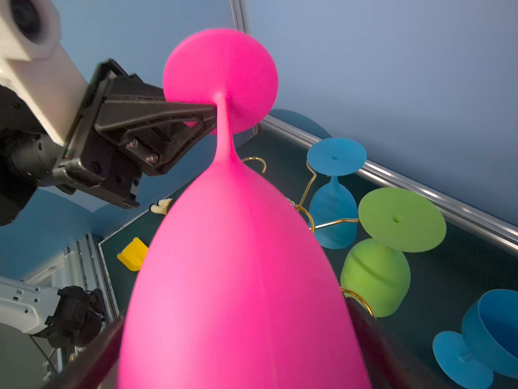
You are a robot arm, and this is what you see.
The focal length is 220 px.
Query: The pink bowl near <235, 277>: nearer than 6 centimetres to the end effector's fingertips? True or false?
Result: True.
